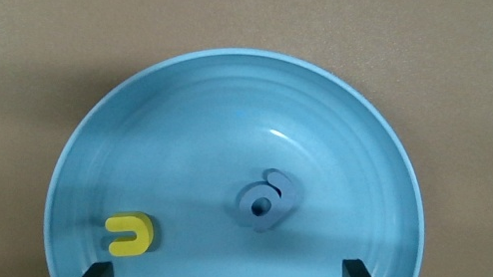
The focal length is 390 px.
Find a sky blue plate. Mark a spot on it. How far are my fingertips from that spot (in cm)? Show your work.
Where the fingertips would meet: at (229, 265), depth ~ 16.4 cm
Sky blue plate: at (352, 125), depth ~ 20.5 cm
Ahead = object depth - fingertip depth = 20.5 - 16.4 = 4.1 cm
Right of the fingertips ~ 6.3 cm
Down from the fingertips ~ -6.0 cm
Straight-line distance = sqrt(ahead**2 + right**2 + down**2) = sqrt(4.1**2 + 6.3**2 + (-6.0)**2) = 9.6 cm
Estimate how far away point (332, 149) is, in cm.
21.3
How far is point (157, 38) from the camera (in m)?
0.212
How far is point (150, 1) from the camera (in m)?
0.210
